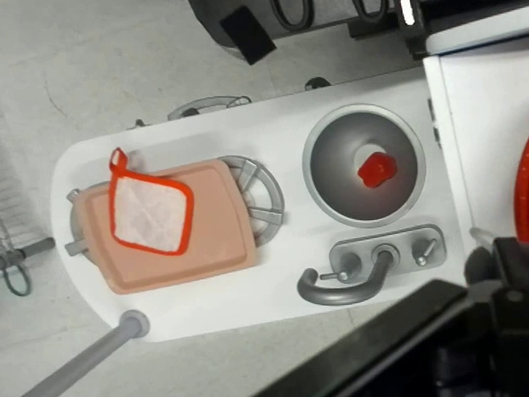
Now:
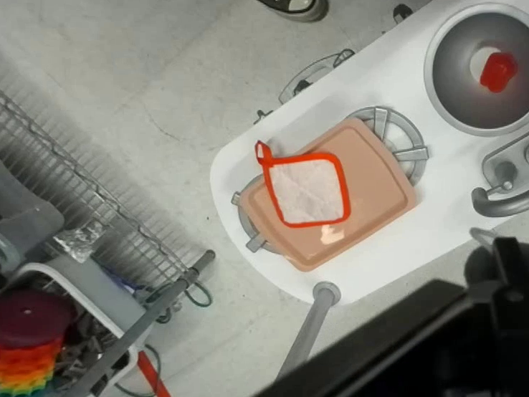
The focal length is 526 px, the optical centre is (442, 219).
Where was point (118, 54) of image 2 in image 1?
[38, 13]
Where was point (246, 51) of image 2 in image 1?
[171, 61]
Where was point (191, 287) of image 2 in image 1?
[12, 270]
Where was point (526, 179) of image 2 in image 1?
[362, 275]
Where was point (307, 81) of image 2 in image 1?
[198, 110]
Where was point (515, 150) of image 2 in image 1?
[366, 245]
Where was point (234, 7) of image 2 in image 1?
[175, 18]
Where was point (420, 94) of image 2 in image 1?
[295, 163]
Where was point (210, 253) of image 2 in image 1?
[49, 241]
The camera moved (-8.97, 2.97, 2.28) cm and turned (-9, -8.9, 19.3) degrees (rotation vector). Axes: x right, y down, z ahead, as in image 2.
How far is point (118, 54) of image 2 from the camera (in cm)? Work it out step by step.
Same point in image 1: (38, 13)
Lens distortion: small
With the camera's turn undone = (38, 13) rotated by (9, 8.9, -19.3) degrees = (84, 70)
Parallax in x = 84 - 118 = -34 px
Pixels from centre = 84 - 442 = -358 px
Depth = (focal length · move right - pixels from centre · move ahead) / parallax = (526 · (-8.97) - (-358) · 2.28) / (-34) = (-4718.22 - (-816.24)) / (-34) = -3901.98 / (-34) = 114.8 cm
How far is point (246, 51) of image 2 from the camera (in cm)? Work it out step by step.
Same point in image 1: (171, 61)
Lens distortion: small
With the camera's turn undone = (171, 61) rotated by (9, 8.9, -19.3) degrees = (208, 68)
Parallax in x = 208 - 246 = -38 px
Pixels from centre = 208 - 442 = -234 px
Depth = (focal length · move right - pixels from centre · move ahead) / parallax = (526 · (-8.97) - (-234) · 2.28) / (-38) = (-4718.22 - (-533.52)) / (-38) = -4184.7 / (-38) = 110.1 cm
